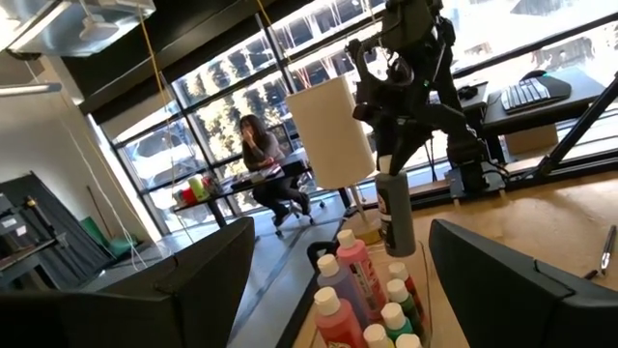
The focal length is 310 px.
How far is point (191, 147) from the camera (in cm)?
421.4
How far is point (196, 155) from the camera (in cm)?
423.6
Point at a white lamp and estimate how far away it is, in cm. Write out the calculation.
Location: (321, 106)
Endpoints: (314, 86), (373, 242)
Size in pixels = sqrt((373 - 314)^2 + (242 - 86)^2) = 167 px
Physical size ≈ 40.8 cm
Depth = focal length * physical size / size in pixels = 310 * 40.8 / 167 = 75.7 cm
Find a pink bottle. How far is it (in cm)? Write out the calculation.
Location: (338, 324)
Endpoints: (319, 329), (353, 313)
Size in pixels = sqrt((353 - 319)^2 + (329 - 313)^2) = 38 px
Physical size ≈ 4.6 cm
Depth = focal length * physical size / size in pixels = 310 * 4.6 / 38 = 37.5 cm
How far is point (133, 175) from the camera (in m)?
4.647
